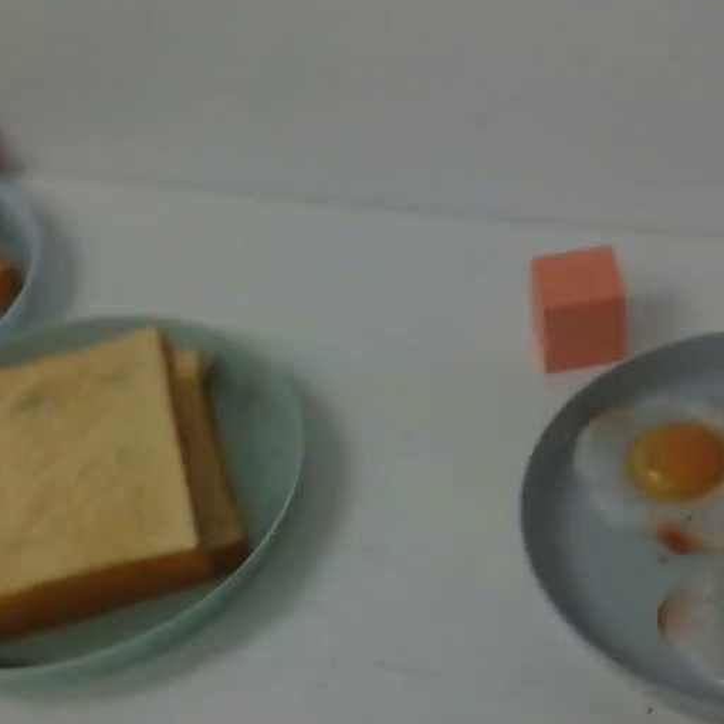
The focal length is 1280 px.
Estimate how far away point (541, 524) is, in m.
0.489
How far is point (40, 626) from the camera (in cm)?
47.9
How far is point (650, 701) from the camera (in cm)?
44.2
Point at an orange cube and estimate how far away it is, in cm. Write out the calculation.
Location: (581, 304)
Endpoints: (570, 251), (587, 365)
Size in the image = sqrt((587 - 570)**2 + (365 - 251)**2) = 115 px
Physical size ~ 4.8 cm
Depth = focal length * physical size / size in the image = 1280 * 4.8 / 115 = 53.4 cm
